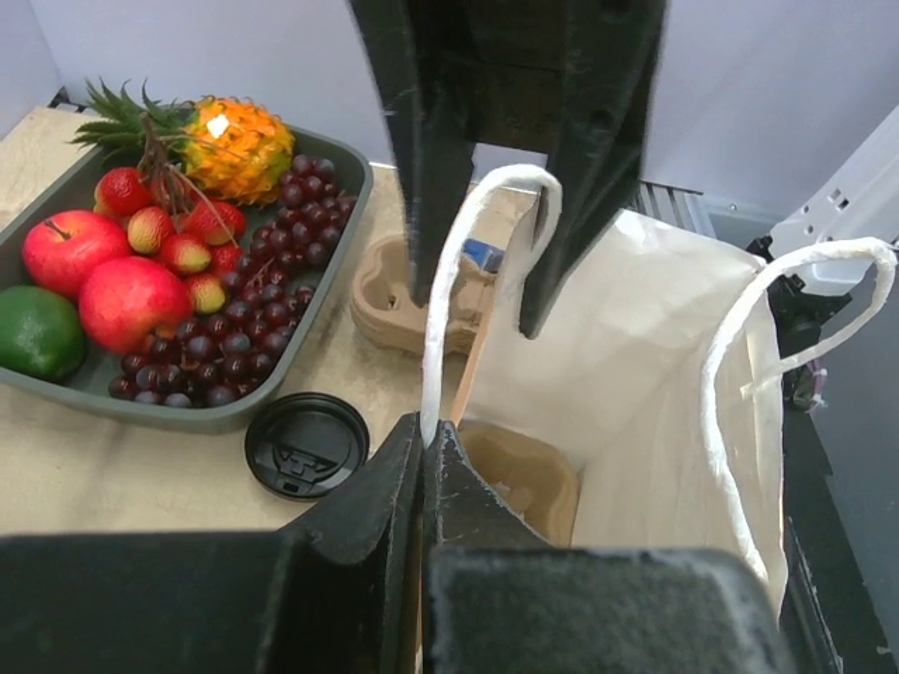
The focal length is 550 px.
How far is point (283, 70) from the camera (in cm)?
64.2
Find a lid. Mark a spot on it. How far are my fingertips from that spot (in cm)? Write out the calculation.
Where the fingertips would meet: at (428, 431), depth ≈ 14.8 cm
Lid: at (306, 438), depth ≈ 42.9 cm
Forward = object depth − fingertip depth = 42.9 − 14.8 = 28.1 cm
Right of the fingertips ≈ -11.1 cm
Down from the fingertips ≈ 5.2 cm
Straight-line distance = √(forward² + right² + down²) = √(28.1² + (-11.1)² + 5.2²) = 30.7 cm
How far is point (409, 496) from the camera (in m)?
0.094
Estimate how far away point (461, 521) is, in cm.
8.1
